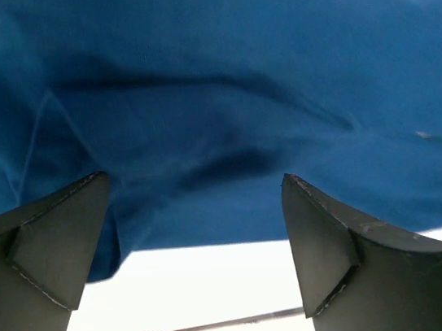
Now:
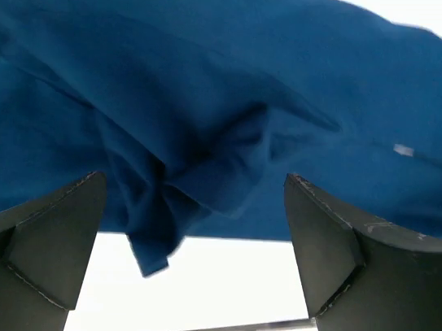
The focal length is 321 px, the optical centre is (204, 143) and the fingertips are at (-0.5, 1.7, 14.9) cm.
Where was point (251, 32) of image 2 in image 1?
[235, 21]
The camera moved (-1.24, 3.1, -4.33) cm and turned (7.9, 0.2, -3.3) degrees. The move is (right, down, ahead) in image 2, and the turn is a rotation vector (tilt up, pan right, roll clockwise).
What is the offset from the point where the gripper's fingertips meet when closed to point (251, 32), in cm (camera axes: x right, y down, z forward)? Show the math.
In image 1: (235, 21)
Lens distortion: small
Without the rotation = (235, 21) rotated by (-7.9, -0.2, 3.3) degrees = (238, 71)
Disparity in y = 71 - 32 = 39 px
Pixels from centre = 71 - 143 = -72 px
Depth = (focal length * move down - pixels from centre * move ahead) / disparity = (321 * 3.1 - (-72) * (-4.33)) / 39 = (995.1 - 311.76) / 39 = 683.34 / 39 = 17.5 cm
Right of the camera = (x - centre x) * depth / focal length = (251 - 204) * 17.5 / 321 = 2.6 cm
Down from the camera = (y - centre y) * depth / focal length = (32 - 143) * 17.5 / 321 = -6.1 cm
Offset = (right, down, depth) - fingertips = (2.6, -6.1, 17.5) - (-0.5, 1.7, 14.9) = (3.1, -7.8, 2.6) cm
Is that point where the fingertips would close? no
